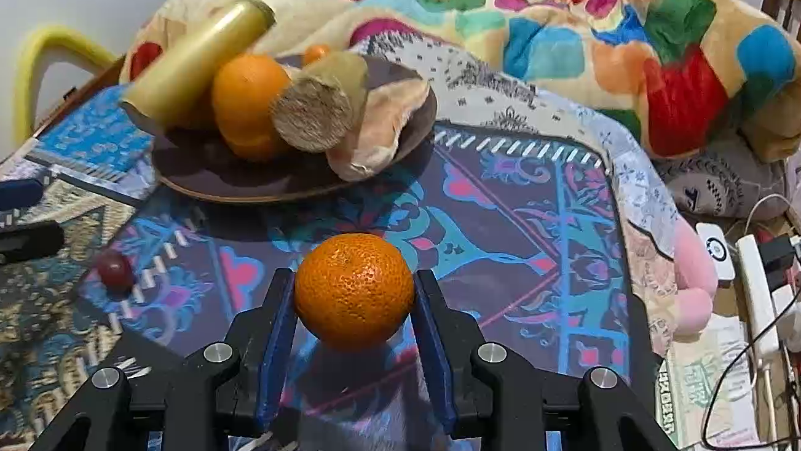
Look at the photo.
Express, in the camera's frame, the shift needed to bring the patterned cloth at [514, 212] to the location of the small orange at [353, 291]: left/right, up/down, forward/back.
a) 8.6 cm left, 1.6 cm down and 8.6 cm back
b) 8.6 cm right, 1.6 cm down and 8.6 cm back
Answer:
a)
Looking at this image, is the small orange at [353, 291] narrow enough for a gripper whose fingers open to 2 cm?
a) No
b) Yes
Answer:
a)
